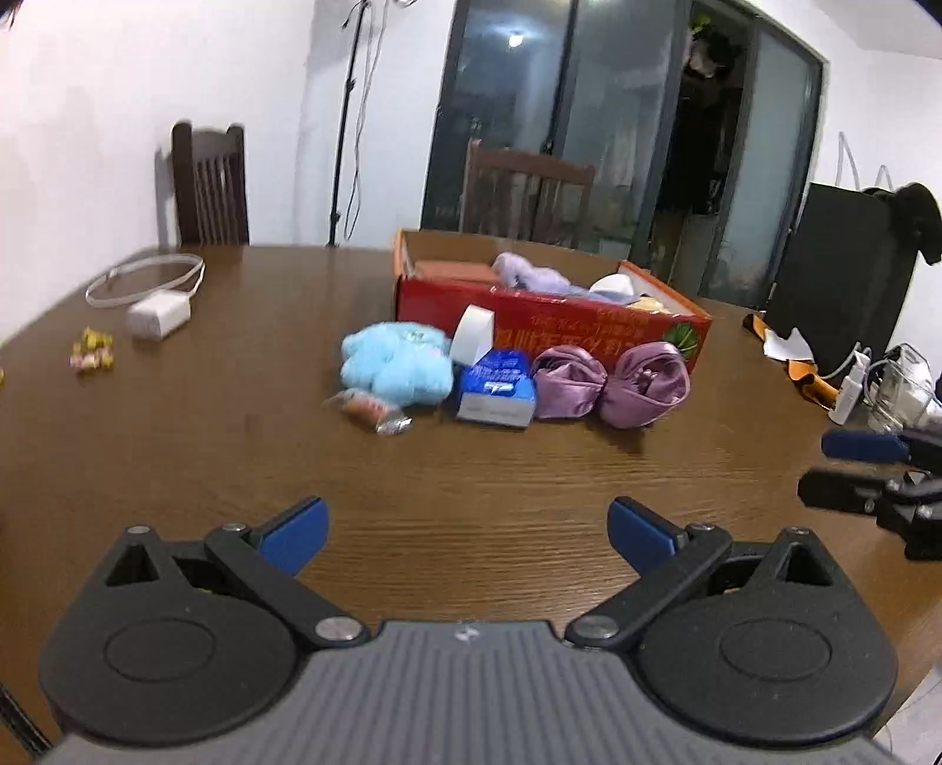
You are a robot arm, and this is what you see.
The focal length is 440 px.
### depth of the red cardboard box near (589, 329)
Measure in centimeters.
39.7 centimeters

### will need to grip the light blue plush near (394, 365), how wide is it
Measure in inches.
3.2 inches

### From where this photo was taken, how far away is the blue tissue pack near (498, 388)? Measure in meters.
0.309 meters

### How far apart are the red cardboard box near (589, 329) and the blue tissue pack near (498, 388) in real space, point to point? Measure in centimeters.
13.8 centimeters

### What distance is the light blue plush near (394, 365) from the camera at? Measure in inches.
12.1 inches

